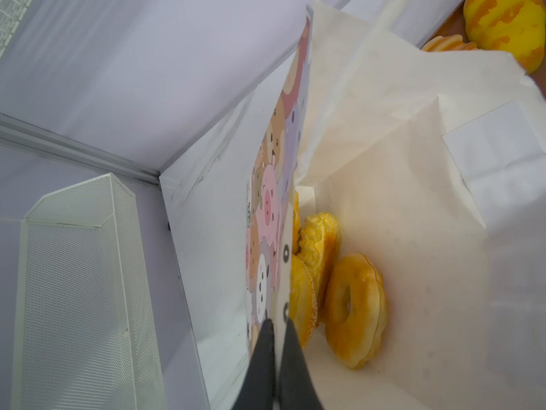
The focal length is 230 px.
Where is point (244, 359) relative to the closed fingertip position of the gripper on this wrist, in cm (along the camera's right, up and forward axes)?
(-4.8, -18.8, 29.0)

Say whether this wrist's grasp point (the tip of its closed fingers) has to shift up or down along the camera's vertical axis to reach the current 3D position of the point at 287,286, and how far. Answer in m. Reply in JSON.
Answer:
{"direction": "up", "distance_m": 0.022}

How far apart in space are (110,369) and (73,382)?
0.136 ft

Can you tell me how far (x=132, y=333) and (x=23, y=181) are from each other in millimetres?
332

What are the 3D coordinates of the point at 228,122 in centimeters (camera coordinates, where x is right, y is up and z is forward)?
(-9.4, 16.5, 49.2)

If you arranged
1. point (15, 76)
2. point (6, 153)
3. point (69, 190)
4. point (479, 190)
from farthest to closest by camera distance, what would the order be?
point (6, 153), point (15, 76), point (69, 190), point (479, 190)

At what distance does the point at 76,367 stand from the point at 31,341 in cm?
6.0

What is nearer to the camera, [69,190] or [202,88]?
[69,190]

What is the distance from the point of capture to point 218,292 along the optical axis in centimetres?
43.2

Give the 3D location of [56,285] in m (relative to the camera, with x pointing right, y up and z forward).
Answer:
(-0.301, -0.104, 0.330)

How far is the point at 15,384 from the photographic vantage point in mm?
263

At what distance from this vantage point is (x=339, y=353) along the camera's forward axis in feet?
0.708

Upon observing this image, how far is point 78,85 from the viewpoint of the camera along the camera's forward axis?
38.3 cm

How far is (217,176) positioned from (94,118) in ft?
0.797

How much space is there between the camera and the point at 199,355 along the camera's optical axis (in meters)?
0.431

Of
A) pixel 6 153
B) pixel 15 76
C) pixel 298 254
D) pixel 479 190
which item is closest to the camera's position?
pixel 479 190

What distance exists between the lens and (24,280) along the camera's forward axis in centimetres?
30.7

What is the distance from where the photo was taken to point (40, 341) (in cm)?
29.2

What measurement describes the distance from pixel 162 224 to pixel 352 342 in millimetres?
479

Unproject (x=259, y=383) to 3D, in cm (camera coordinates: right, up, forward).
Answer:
(-0.4, -4.6, 6.4)

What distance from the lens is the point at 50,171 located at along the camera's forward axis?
42.4 centimetres

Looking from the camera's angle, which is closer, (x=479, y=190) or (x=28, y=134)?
(x=479, y=190)

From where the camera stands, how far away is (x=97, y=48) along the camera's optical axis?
35.4 cm

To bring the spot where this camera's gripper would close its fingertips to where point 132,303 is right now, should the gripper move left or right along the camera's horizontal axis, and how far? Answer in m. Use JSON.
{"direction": "left", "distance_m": 0.162}

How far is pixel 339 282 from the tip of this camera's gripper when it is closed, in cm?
15.5

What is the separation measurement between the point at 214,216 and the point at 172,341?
0.228m

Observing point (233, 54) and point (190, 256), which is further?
point (190, 256)
